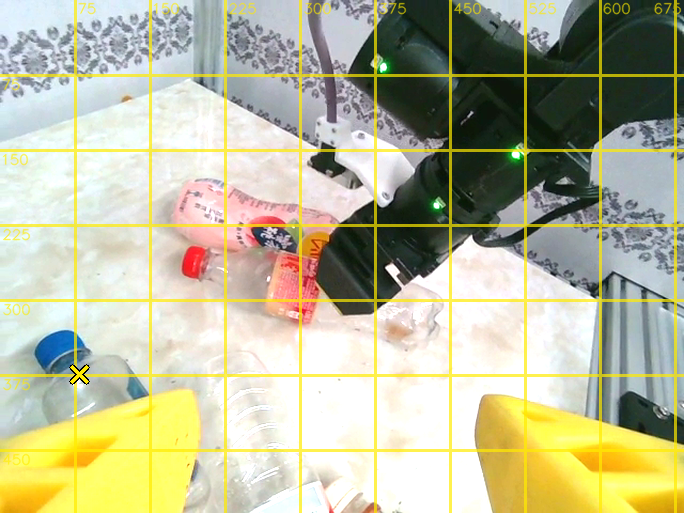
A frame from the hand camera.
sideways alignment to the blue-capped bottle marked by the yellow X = 0.18 meters left
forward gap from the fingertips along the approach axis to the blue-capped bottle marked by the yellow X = 0.16 meters
